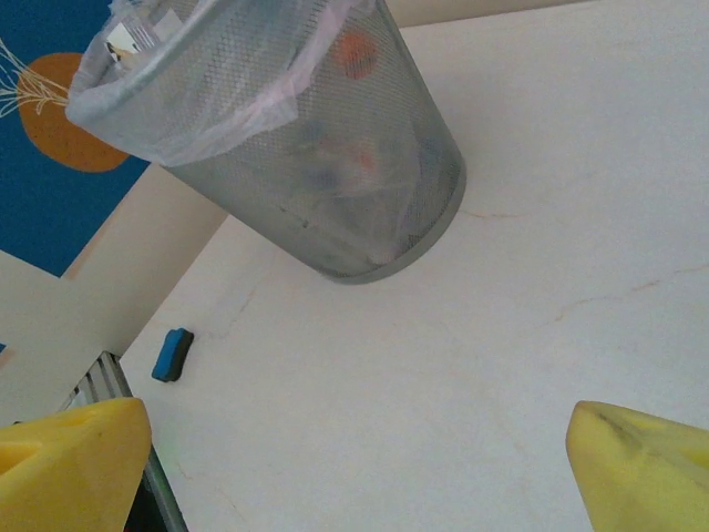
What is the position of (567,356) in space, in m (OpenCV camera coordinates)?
(0.152, 0.064, 0.306)

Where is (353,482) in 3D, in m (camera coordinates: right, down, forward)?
(0.001, 0.175, 0.349)

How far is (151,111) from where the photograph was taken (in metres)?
0.270

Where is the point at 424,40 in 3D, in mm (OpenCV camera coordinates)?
(109, -338, 648)

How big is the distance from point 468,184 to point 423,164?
7.6 cm

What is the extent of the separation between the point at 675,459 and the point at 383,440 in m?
0.308

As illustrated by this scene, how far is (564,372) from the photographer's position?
301mm

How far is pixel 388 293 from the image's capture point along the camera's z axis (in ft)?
1.423

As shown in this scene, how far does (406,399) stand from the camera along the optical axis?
36.2 centimetres

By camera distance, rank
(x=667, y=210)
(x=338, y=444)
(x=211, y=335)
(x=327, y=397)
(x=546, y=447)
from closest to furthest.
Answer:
1. (x=546, y=447)
2. (x=667, y=210)
3. (x=338, y=444)
4. (x=327, y=397)
5. (x=211, y=335)

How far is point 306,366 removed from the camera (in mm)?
445

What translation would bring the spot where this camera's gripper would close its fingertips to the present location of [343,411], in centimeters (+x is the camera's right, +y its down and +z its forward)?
(-0.9, 9.7, 29.6)

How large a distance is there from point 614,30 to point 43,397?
0.927m

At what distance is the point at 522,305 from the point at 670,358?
0.336ft

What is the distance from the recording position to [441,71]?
22.83 inches

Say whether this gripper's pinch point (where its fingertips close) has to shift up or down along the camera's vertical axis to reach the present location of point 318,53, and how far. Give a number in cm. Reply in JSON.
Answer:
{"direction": "up", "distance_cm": 16.9}

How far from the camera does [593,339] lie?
302mm

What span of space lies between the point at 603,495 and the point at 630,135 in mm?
375

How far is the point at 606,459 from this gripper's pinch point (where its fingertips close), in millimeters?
48

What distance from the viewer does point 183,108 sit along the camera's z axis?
10.73 inches

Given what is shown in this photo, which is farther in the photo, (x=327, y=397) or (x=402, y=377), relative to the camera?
(x=327, y=397)

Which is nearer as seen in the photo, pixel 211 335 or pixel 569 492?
pixel 569 492

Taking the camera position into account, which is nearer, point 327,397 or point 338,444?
point 338,444

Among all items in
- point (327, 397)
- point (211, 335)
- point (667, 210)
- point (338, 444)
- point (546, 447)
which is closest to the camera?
point (546, 447)

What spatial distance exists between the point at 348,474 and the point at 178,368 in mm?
309

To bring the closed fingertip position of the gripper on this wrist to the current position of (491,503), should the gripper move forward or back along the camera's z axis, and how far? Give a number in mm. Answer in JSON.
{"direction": "forward", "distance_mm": 191}

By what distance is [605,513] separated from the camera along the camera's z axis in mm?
82
